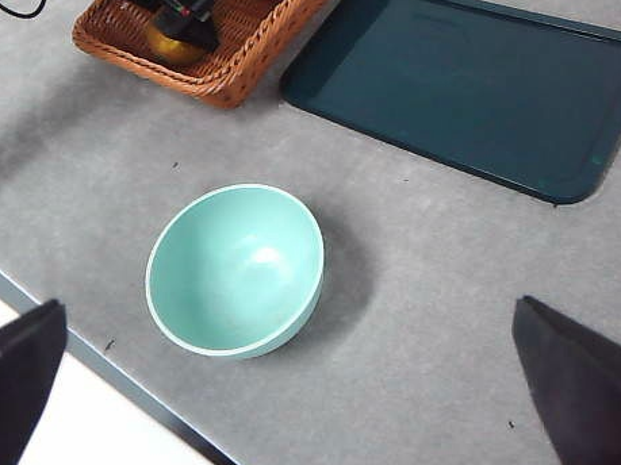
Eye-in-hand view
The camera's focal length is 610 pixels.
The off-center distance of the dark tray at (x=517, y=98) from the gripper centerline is 18 centimetres right.
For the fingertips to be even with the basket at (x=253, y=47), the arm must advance 39 centimetres.
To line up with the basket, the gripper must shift left.
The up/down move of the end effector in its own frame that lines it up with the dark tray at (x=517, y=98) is 5 centimetres down.
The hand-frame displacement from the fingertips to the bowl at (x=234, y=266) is 4 centimetres left, 15 centimetres down and 28 centimetres forward.
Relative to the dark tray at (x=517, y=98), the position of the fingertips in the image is lower.
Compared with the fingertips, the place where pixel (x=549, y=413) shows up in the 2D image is lower.
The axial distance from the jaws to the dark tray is 36 centimetres.
